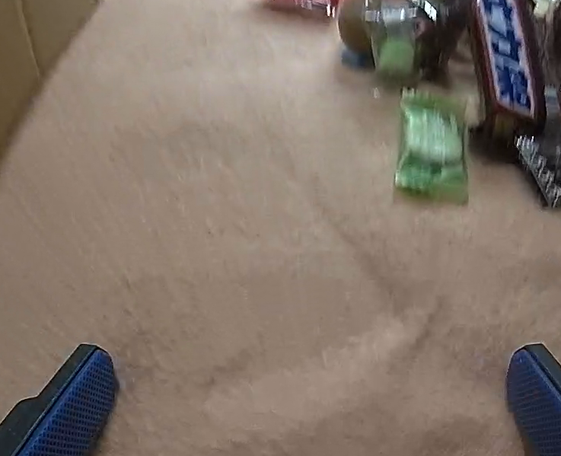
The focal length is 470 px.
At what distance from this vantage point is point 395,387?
0.108 meters

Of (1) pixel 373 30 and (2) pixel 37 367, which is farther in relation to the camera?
(1) pixel 373 30

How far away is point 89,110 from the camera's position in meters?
0.181

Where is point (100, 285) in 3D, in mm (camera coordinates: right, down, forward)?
(-53, 17, 130)

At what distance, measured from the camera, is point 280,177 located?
5.99 inches

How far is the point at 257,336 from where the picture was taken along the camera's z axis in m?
0.119

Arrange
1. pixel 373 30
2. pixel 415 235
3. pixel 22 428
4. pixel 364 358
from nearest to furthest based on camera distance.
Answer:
pixel 22 428
pixel 364 358
pixel 415 235
pixel 373 30

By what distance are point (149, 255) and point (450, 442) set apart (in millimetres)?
98

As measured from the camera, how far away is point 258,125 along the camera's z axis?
16.9 cm

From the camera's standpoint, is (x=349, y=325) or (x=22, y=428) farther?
(x=349, y=325)

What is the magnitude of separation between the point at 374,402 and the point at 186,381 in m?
0.047

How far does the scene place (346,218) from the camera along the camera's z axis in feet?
0.462

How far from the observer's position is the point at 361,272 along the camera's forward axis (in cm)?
12.9

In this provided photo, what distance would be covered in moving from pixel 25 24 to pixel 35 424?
16.6 cm

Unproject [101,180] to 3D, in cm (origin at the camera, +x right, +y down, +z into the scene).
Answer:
(-6.3, -1.6, 15.6)

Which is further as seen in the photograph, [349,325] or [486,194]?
[486,194]

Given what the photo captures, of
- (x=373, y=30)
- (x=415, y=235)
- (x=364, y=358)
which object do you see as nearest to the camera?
(x=364, y=358)

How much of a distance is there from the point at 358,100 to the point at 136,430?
139 millimetres

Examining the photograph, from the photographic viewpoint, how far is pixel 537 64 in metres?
0.147

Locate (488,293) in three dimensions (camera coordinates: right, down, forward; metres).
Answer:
(0.058, 0.019, 0.122)

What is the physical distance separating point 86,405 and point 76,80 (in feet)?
0.512

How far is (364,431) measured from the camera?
10.2 cm
